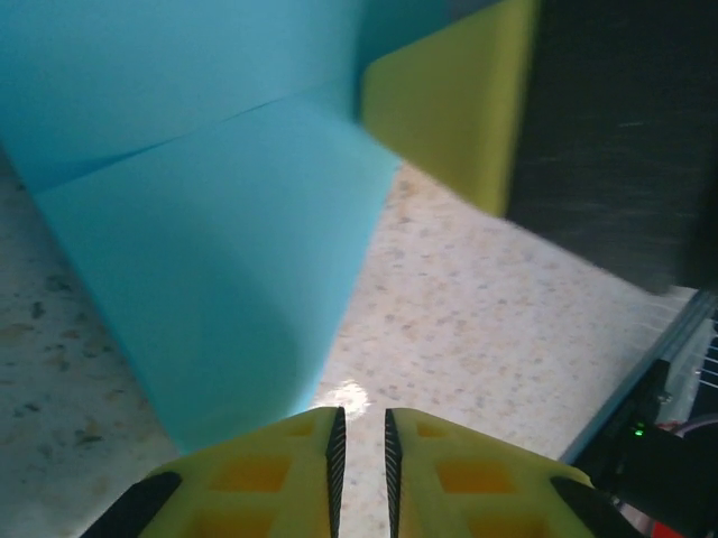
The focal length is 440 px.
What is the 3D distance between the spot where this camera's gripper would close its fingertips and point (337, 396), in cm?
2.8

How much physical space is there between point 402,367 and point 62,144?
0.343ft

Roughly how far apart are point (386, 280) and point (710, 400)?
0.64 m

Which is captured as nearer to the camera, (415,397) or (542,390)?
(415,397)

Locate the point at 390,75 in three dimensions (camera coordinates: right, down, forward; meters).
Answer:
(0.006, -0.038, 0.087)

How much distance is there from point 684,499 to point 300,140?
1.156 ft

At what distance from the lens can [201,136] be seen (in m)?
0.08

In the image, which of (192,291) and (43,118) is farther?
(192,291)

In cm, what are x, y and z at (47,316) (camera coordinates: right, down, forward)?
(-5.0, 0.8, 6.9)

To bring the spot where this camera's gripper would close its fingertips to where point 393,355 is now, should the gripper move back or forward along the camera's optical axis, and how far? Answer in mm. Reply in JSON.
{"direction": "forward", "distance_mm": 39}

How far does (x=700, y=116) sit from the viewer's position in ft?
0.21

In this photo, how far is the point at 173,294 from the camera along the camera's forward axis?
0.08 m

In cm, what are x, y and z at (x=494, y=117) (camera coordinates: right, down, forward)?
(2.2, -2.5, 7.2)

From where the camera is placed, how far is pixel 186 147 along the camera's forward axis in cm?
7.7

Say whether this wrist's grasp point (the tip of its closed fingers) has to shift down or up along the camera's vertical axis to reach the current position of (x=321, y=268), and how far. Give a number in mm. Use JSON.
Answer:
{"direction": "up", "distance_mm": 34}

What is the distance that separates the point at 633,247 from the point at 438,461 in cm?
4.9

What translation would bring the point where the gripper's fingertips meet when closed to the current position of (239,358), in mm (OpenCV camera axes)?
(-27, -15, 3)

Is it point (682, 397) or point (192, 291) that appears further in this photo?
point (682, 397)

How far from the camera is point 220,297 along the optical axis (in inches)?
3.50

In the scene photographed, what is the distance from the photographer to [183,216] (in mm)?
80

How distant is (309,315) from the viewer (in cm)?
10.6

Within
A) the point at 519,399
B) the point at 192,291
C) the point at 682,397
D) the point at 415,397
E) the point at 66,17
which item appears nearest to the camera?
the point at 66,17

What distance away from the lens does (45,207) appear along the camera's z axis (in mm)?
65

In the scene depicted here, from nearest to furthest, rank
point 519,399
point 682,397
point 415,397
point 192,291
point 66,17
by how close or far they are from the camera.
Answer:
point 66,17 < point 192,291 < point 415,397 < point 519,399 < point 682,397

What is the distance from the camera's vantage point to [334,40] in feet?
0.30

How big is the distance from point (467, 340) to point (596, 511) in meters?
0.10

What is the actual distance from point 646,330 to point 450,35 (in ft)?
1.13
